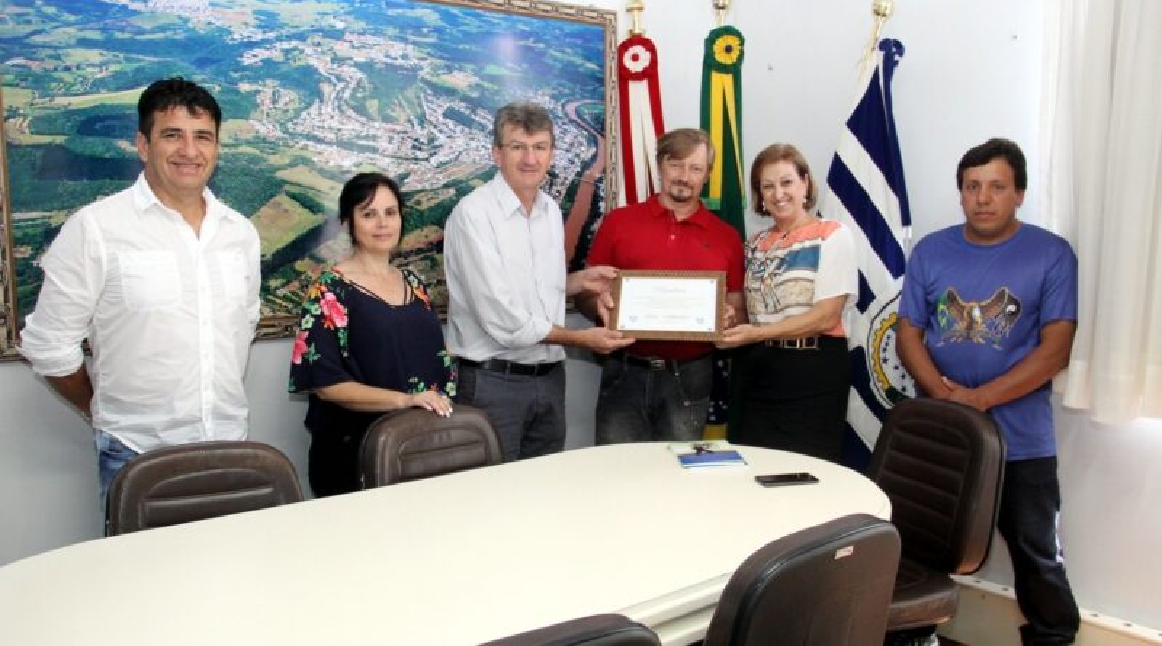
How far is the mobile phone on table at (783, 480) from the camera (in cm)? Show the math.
Endpoints: (756, 481), (817, 477)
Actual size ≈ 16.4 cm
Apparent size = √((817 − 756)² + (481 − 477)²) = 61 px
Focal length ≈ 890 px
Depth = focal length × actual size ÷ apparent size = 890 × 16.4 ÷ 61 = 239.3 cm
